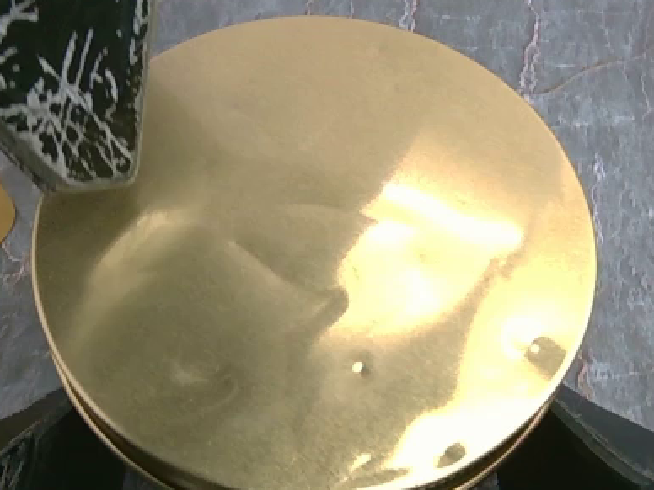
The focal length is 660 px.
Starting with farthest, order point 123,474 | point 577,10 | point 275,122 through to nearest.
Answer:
point 577,10, point 123,474, point 275,122

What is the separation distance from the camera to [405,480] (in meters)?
0.078

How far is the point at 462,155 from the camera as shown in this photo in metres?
0.102

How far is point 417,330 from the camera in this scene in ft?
0.287

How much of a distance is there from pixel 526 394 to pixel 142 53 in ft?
0.215

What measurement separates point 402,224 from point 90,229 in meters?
0.045

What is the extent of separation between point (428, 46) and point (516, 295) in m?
0.048

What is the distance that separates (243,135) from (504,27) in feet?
0.470

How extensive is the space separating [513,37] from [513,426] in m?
0.163

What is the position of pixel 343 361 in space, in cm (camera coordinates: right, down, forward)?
(0.2, 1.5, 8.5)

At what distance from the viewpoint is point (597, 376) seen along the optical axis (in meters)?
0.155

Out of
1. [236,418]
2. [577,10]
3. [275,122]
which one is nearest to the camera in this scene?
[236,418]

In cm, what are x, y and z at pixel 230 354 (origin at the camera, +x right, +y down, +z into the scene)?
(-1.3, 1.4, 8.6)

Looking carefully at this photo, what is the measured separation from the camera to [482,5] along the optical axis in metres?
0.222

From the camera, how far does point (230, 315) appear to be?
0.290ft

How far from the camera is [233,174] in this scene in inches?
3.91

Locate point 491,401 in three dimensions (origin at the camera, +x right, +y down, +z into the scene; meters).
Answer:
(0.021, 0.020, 0.083)

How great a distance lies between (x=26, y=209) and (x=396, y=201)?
0.400 ft

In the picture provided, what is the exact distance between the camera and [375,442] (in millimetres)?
80

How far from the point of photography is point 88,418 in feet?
0.294

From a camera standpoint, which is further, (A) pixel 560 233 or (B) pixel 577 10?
(B) pixel 577 10
